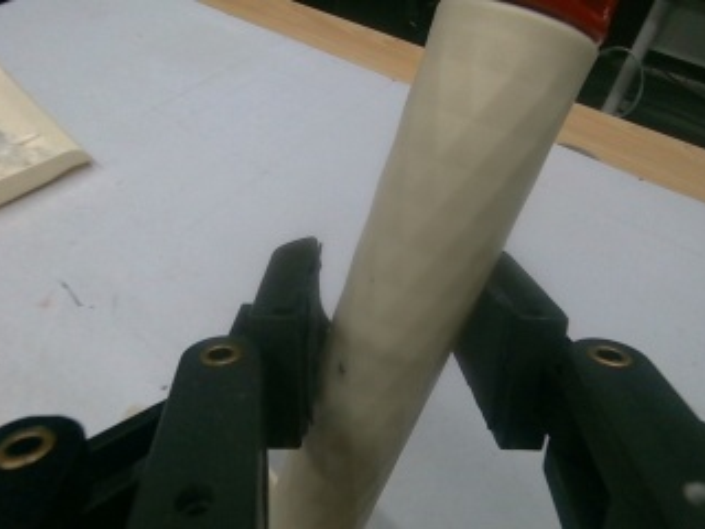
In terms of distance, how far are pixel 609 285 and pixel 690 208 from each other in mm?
96

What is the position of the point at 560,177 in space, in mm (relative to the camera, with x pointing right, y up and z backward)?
(138, 58, -319)

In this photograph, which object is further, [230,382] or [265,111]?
[265,111]

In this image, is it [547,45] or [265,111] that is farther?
[265,111]

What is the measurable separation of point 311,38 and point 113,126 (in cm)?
22.1

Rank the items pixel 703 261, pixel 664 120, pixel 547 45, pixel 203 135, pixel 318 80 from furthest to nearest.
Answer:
1. pixel 664 120
2. pixel 318 80
3. pixel 203 135
4. pixel 703 261
5. pixel 547 45

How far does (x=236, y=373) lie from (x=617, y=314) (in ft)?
0.790

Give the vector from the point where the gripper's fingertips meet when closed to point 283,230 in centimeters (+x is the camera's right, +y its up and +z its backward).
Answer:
(-4.9, 2.7, -17.2)

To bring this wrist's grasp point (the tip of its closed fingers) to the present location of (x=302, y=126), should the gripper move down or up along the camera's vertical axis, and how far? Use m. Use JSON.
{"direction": "up", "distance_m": 0.107}

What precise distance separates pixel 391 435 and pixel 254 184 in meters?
0.244

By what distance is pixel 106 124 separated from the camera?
0.348 metres

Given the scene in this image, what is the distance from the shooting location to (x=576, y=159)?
0.332m

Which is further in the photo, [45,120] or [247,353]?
[45,120]

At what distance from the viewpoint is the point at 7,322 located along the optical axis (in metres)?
0.238

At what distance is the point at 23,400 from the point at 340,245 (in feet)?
0.561

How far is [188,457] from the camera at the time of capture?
52 millimetres

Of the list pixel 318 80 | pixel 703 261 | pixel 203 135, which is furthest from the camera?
pixel 318 80

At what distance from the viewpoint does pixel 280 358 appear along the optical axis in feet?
0.248

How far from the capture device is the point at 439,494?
19.2cm

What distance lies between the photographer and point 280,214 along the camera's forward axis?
0.958 feet

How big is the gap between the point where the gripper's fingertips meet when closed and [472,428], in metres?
0.126

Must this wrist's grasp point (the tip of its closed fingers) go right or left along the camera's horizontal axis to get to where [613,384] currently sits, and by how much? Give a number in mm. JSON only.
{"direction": "right", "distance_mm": 27}

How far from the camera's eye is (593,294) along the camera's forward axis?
258 millimetres

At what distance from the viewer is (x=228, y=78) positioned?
393 millimetres

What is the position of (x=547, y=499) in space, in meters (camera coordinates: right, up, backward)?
(0.078, -0.094, -0.192)

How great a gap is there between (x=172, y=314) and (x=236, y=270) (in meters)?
0.041

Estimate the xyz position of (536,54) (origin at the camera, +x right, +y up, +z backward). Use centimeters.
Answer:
(2.5, 2.8, -6.4)
